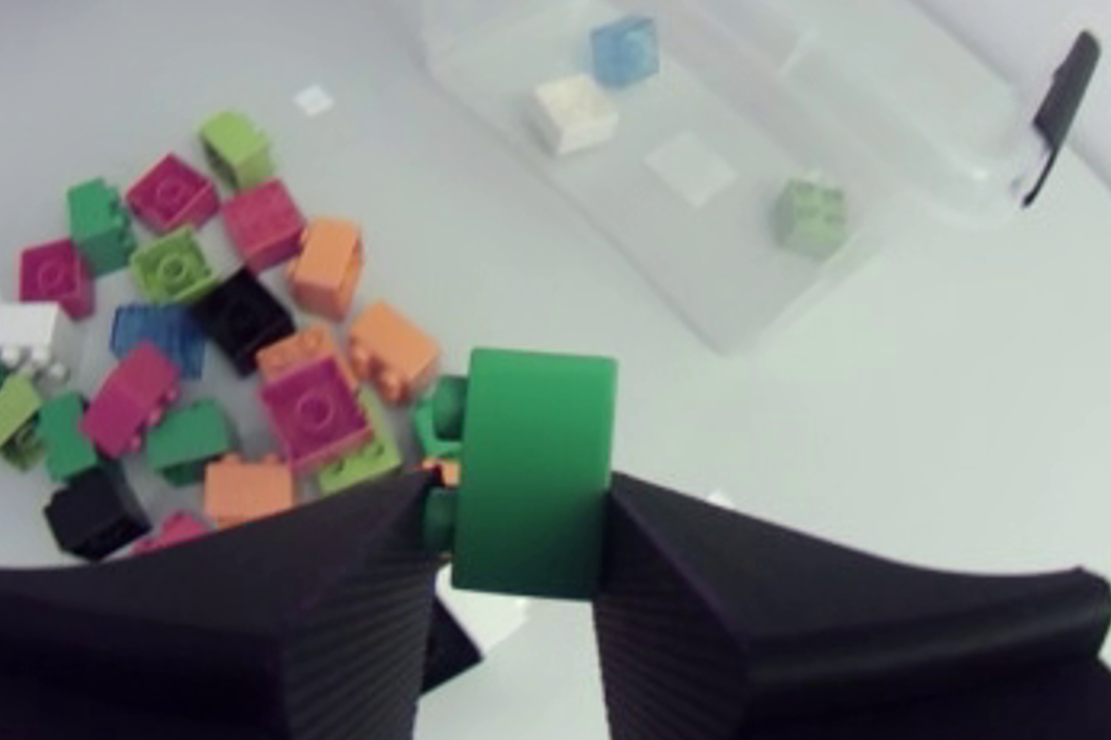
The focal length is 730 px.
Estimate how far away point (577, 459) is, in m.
0.09
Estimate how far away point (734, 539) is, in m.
0.07
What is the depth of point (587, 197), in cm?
33.3
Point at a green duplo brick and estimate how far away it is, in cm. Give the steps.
Position in the image: (526, 510)
Endpoints: (508, 590), (534, 354)
Size in pixels = sqrt((534 - 508)**2 + (590 - 354)**2) = 237 px
True size ~ 3.1 cm
Depth = focal length * true size / size in pixels = 730 * 3.1 / 237 = 9.5 cm
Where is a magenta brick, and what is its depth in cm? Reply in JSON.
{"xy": [318, 424], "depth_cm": 25.1}
